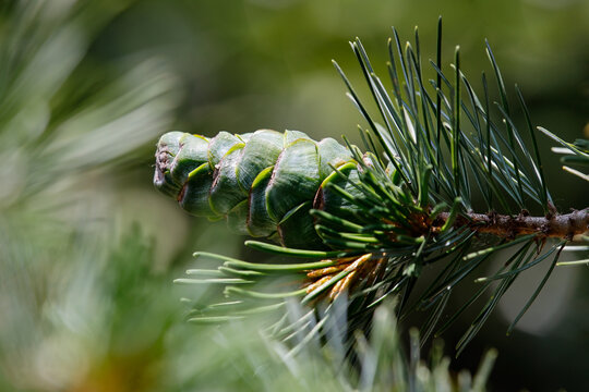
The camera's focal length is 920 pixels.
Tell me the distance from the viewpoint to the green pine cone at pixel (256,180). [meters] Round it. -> about 0.29 m
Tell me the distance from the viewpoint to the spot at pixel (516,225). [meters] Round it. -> about 0.28 m
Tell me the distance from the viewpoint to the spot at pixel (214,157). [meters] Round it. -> about 0.29 m
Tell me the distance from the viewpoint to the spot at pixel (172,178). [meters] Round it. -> about 0.30 m
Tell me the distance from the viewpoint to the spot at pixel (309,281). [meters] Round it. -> about 0.29 m
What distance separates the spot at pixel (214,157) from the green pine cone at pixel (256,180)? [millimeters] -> about 17 mm
